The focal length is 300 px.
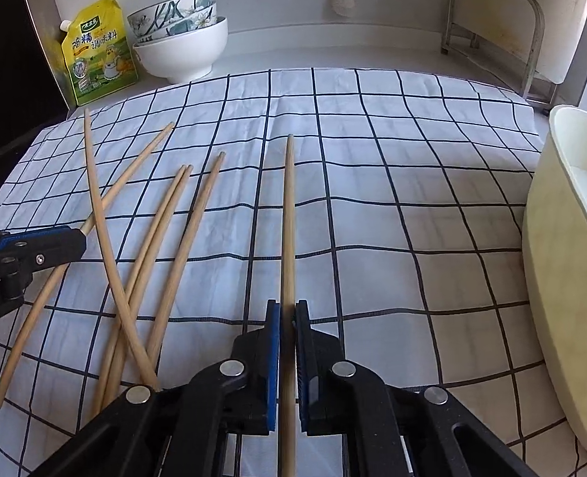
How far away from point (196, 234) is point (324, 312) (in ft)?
0.30

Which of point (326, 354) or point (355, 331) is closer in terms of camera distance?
point (326, 354)

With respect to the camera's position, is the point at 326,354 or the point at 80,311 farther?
the point at 80,311

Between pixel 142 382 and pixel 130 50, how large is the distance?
1.574 ft

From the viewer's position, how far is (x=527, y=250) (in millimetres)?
134

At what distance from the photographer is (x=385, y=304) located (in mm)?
141

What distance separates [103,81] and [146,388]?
19.73 inches

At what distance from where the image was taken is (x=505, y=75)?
30.9 cm

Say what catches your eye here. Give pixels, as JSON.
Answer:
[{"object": "cream tray", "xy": [572, 276]}, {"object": "metal rack", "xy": [495, 30]}]

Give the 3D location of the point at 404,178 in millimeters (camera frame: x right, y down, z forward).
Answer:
(80, -43, 198)

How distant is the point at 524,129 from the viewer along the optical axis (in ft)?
0.80

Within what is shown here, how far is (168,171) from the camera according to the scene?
0.22 m

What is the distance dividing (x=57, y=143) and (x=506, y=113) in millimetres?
554

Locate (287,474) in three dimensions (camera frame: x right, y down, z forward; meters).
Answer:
(-0.001, 0.090, 0.086)

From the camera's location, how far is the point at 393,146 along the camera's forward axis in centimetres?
22.2

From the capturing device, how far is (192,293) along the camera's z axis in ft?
0.49

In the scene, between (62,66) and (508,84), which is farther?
(62,66)

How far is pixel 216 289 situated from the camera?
0.15m
